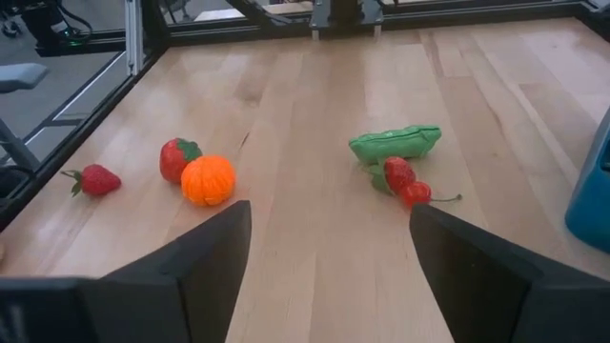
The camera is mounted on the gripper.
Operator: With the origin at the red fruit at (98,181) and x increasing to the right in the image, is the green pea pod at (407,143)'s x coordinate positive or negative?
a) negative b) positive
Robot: b)
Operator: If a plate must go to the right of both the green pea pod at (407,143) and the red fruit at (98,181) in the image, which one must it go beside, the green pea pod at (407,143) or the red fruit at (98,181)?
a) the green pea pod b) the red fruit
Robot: a)
